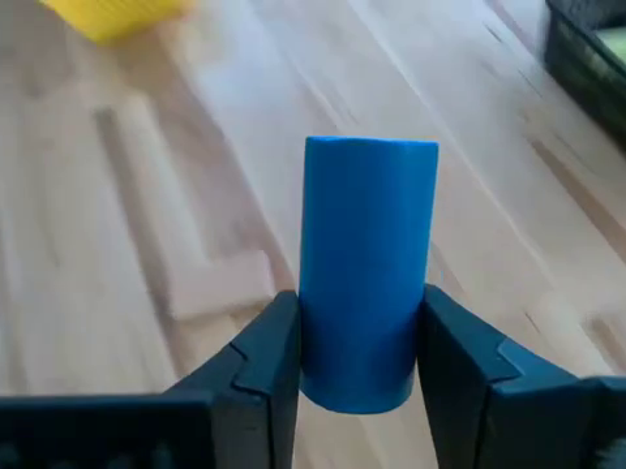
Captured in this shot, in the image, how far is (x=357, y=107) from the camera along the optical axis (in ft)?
1.003

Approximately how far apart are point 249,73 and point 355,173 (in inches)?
10.72

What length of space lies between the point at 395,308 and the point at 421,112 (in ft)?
0.779

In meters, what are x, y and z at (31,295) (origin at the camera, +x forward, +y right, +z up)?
(0.282, -0.188, -0.040)

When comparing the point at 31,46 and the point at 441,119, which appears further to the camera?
the point at 31,46

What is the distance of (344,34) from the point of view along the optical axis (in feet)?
1.086

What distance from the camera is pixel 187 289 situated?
0.271 m

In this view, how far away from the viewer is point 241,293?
26.6cm

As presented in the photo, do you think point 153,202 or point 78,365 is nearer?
point 78,365

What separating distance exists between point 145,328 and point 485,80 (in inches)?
11.28

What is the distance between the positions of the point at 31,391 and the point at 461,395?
0.934 ft

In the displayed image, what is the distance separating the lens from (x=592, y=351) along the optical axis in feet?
0.760

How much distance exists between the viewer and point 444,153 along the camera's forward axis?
0.935 ft

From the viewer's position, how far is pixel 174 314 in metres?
0.266

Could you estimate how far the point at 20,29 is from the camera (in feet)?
1.233

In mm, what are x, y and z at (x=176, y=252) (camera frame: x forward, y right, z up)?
(282, -90, -12)

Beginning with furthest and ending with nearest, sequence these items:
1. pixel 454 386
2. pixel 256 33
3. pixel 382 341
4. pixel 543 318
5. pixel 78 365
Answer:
pixel 256 33 > pixel 78 365 > pixel 543 318 > pixel 382 341 > pixel 454 386
